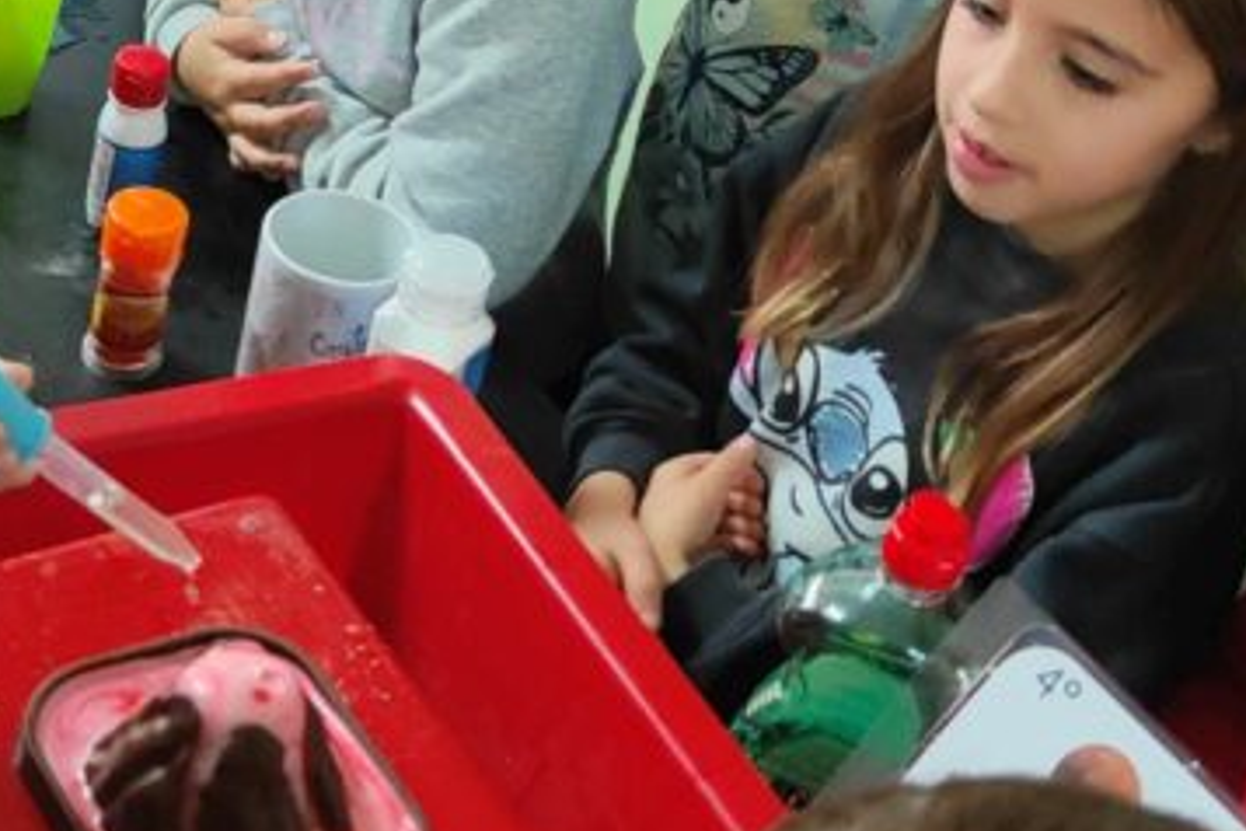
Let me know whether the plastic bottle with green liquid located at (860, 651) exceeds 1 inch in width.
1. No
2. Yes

2

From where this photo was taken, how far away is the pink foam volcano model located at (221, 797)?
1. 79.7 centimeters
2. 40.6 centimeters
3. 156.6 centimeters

1

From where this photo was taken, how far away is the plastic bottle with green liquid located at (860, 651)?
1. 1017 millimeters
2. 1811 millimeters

1

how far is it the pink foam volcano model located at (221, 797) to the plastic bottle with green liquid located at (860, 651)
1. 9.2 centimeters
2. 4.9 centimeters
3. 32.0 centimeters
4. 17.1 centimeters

3

